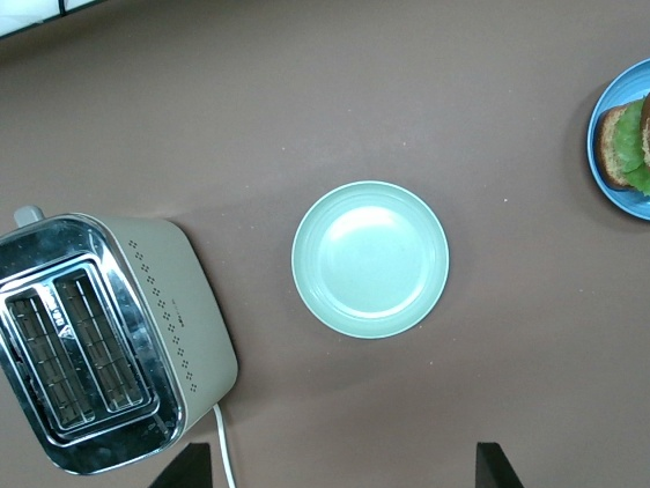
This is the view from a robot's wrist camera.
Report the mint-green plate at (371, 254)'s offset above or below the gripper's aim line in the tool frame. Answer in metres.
up: 0.061 m
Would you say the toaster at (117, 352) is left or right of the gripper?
left
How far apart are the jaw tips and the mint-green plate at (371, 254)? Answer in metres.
0.430 m
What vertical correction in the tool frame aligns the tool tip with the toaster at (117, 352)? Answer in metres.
down: 0.031 m
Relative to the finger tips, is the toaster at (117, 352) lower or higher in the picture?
higher
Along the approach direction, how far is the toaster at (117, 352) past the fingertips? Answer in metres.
0.276 m
